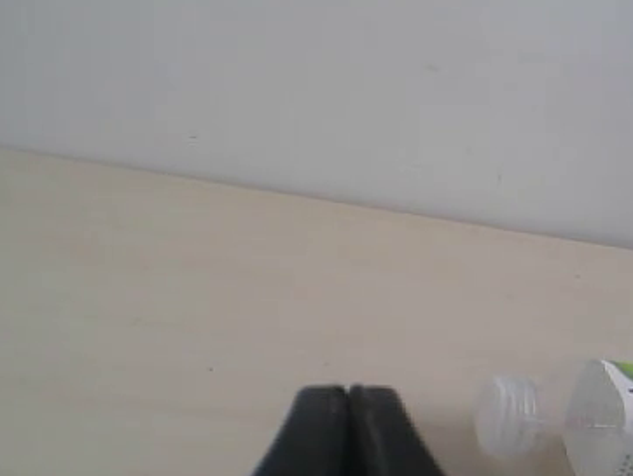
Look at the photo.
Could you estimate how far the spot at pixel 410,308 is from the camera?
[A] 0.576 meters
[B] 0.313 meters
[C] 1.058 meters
A
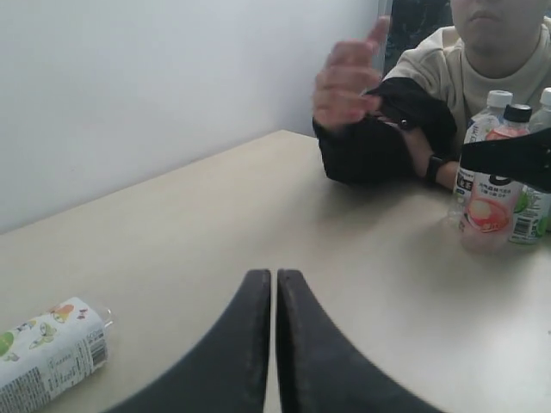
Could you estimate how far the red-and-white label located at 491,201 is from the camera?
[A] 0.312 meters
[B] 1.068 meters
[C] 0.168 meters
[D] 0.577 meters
D
